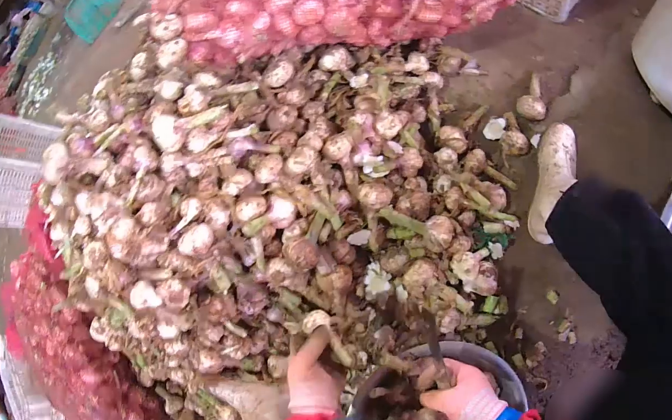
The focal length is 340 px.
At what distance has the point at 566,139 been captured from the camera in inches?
20.92

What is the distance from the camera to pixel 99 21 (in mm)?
1677

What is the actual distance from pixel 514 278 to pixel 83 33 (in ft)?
9.712

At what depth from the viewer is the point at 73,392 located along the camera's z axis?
577 millimetres

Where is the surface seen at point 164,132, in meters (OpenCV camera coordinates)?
(-0.263, -0.126, 0.471)

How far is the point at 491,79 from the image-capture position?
0.671 metres

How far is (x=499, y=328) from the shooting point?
57.0cm

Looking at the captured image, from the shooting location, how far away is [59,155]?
39.1cm

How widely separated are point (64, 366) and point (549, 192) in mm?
1125

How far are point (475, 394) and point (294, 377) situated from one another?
0.772 feet

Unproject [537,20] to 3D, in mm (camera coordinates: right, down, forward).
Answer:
(512, -515, 672)

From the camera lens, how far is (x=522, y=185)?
61.5 centimetres

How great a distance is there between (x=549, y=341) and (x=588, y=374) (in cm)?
13.1

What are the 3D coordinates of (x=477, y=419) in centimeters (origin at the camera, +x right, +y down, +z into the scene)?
(16.2, 23.5, 30.9)

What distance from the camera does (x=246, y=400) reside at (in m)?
0.581

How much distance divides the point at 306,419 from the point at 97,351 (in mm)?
625

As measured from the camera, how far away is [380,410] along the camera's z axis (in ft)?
1.736
